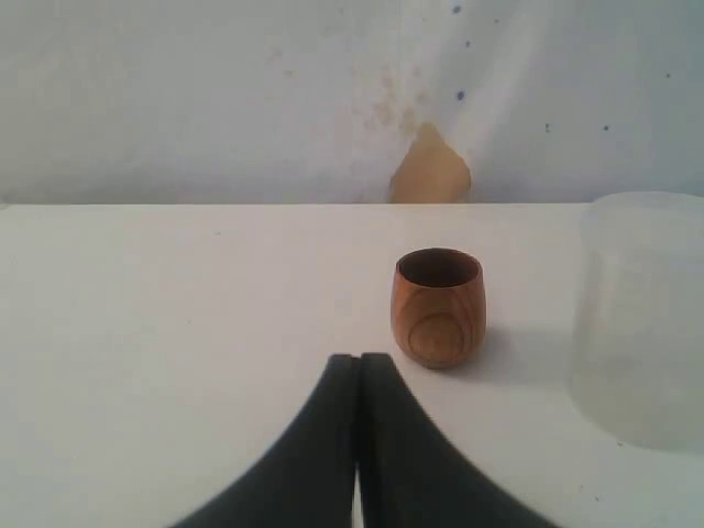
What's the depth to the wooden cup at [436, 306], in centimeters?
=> I'd estimate 39.6 cm.
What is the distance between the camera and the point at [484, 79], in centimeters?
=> Roughly 70.3 cm.
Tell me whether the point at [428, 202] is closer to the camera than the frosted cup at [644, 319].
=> no
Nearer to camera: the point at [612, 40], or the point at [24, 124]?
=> the point at [612, 40]
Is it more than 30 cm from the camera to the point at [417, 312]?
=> yes
